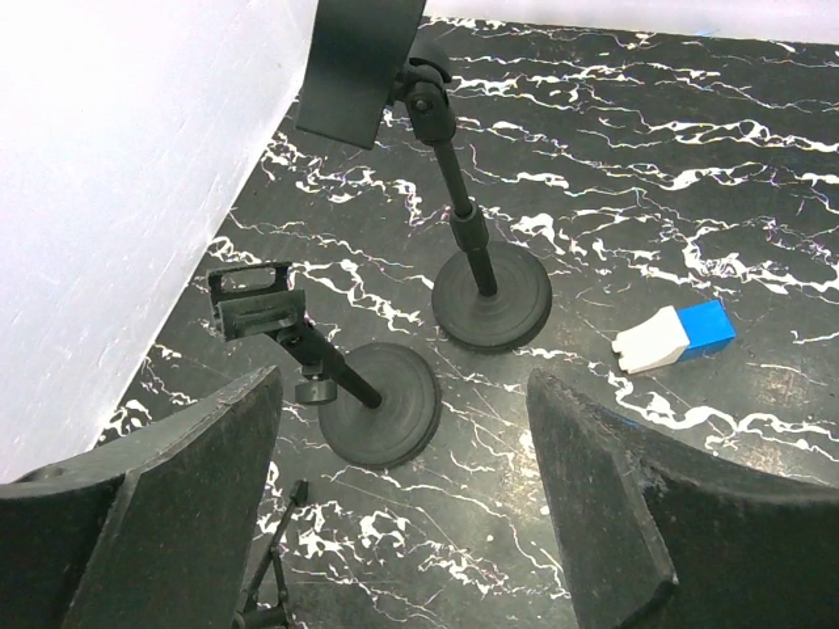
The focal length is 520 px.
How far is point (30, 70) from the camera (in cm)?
40.5
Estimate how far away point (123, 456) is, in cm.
8.2
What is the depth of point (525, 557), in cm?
39.6
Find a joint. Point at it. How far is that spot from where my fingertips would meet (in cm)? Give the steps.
Where the fingertips would meet: at (403, 381), depth ≈ 14.9 cm
Joint: at (469, 229), depth ≈ 36.1 cm
Forward = object depth - fingertip depth = 36.1 - 14.9 = 21.2 cm
Right of the fingertips ≈ 4.4 cm
Down from the fingertips ≈ -8.0 cm
Straight-line distance = √(forward² + right² + down²) = √(21.2² + 4.4² + (-8.0)²) = 23.1 cm
